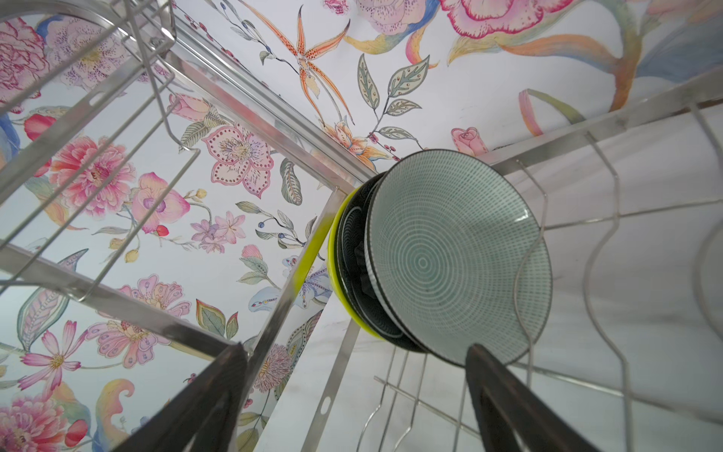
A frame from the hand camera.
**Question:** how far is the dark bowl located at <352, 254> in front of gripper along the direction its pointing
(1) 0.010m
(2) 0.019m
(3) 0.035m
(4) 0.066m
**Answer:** 4

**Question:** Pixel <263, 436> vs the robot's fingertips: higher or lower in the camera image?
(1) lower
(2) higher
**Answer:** 1

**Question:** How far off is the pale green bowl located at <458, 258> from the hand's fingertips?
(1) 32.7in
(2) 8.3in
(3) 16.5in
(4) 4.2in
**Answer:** 4

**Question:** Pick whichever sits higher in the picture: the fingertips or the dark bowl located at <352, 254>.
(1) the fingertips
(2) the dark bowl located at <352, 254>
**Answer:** 2

